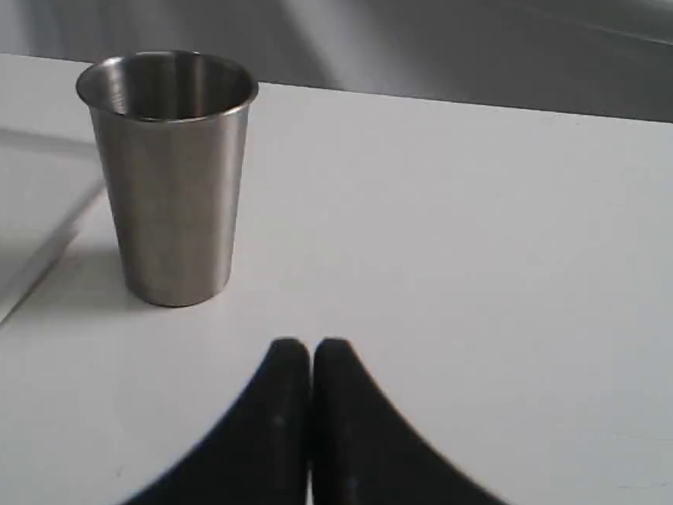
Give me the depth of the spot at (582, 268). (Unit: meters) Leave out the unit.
0.48
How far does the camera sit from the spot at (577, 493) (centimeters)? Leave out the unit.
33
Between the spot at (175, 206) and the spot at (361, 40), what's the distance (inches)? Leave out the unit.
41
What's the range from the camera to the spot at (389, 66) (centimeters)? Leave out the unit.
136
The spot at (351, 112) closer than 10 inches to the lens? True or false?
false
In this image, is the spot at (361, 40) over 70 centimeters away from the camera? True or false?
true
